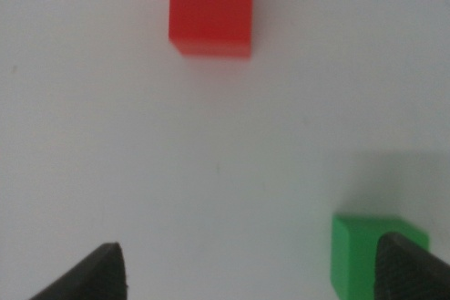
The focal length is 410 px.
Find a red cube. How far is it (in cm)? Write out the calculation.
Location: (209, 22)
Endpoints: (169, 26), (251, 28)
Size in the image = sqrt((251 - 169)^2 + (28 - 26)^2) = 82 px
Physical size: about 4.9 cm
Depth = focal length * physical size / size in the image = 410 * 4.9 / 82 = 24.5 cm
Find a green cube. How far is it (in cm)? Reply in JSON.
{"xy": [359, 231], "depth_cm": 26.3}
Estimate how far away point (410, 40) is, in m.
0.301
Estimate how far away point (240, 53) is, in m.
0.282
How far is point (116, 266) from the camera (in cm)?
10.7
